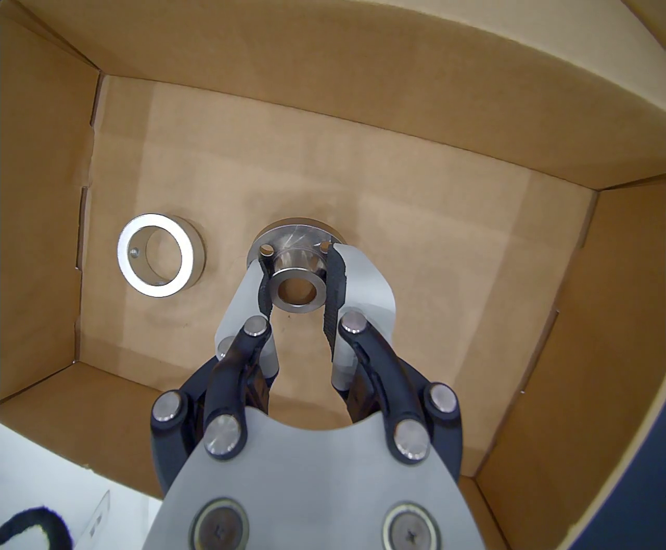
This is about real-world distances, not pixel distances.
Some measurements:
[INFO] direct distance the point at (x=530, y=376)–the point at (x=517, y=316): 4.1 centimetres.
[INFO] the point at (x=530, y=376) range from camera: 14.6 centimetres.
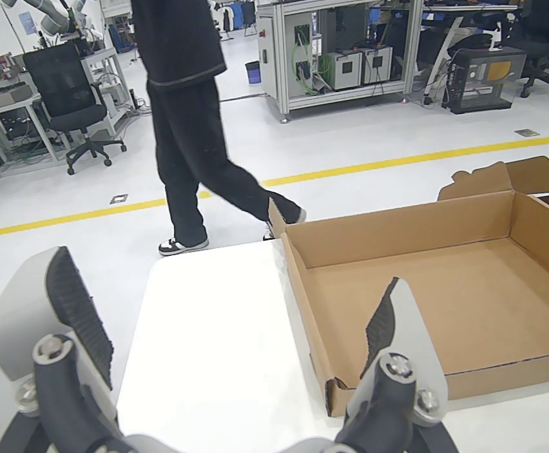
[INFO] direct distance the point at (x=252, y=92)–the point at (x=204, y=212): 265.3 centimetres.
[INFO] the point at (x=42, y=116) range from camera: 298.7 centimetres.
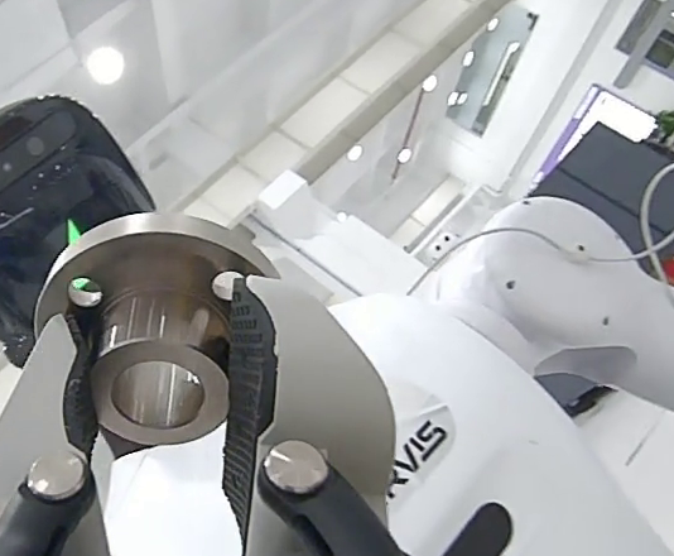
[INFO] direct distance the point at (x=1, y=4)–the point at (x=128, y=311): 430.1 centimetres.
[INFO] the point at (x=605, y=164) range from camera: 510.2 centimetres.
